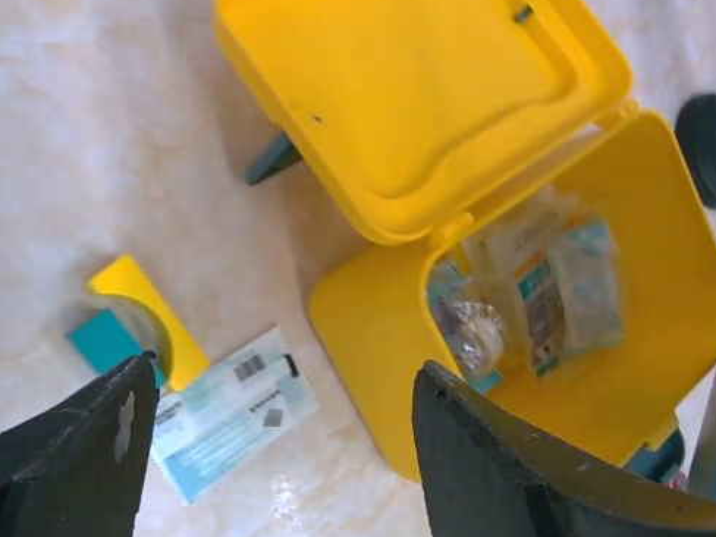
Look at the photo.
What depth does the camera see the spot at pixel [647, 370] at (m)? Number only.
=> 0.415
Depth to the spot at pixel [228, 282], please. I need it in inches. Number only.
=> 14.7
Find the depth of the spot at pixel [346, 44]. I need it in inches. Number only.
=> 13.4
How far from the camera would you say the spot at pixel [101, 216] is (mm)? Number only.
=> 337
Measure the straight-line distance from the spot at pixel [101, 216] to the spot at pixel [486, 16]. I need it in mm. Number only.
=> 255
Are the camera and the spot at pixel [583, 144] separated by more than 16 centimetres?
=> Yep.
